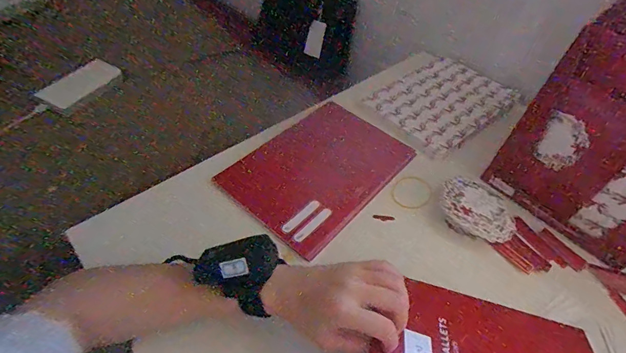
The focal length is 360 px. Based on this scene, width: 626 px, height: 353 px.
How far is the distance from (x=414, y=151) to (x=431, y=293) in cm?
23.5

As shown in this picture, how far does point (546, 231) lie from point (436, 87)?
310 mm

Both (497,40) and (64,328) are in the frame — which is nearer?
(64,328)

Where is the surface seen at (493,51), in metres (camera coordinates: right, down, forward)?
(0.358, -0.248, 0.716)

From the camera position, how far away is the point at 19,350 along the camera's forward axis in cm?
28.1

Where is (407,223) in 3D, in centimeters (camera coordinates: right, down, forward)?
(12.4, 6.2, 47.8)

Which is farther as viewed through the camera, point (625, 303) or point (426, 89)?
point (426, 89)

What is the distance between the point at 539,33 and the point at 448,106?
0.783 feet

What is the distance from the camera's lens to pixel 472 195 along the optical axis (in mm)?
474

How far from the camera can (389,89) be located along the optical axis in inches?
25.88

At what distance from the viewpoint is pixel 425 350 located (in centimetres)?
33.0

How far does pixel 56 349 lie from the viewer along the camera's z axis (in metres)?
0.295

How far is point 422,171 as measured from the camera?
0.536 m

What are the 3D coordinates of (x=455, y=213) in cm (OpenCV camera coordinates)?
(17.8, 4.6, 45.3)

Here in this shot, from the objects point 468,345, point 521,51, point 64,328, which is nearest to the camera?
point 64,328

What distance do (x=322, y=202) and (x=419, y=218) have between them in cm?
13.2

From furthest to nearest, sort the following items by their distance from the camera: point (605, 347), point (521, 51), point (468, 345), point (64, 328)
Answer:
point (521, 51) → point (605, 347) → point (468, 345) → point (64, 328)

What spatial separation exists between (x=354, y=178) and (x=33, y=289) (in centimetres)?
37.0

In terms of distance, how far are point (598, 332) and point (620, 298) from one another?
0.069 metres

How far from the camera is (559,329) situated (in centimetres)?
38.6

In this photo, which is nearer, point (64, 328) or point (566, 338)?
point (64, 328)

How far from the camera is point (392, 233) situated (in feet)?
1.527

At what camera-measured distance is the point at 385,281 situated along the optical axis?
1.038 feet
